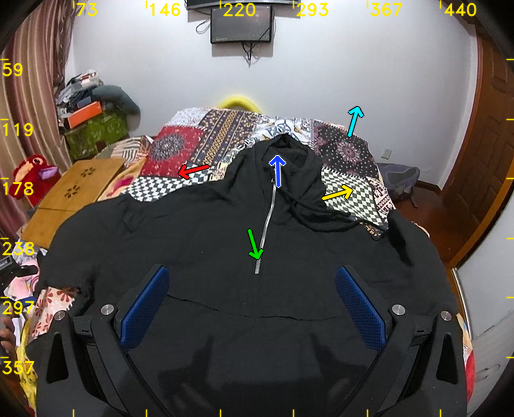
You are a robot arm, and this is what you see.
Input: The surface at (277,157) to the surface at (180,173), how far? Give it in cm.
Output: ~25.3cm
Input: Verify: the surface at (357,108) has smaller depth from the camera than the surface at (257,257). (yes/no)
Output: no
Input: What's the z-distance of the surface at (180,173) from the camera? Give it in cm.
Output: ~49.1cm
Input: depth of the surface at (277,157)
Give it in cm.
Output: ~42.8cm
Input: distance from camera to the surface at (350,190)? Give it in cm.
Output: ~48.0cm
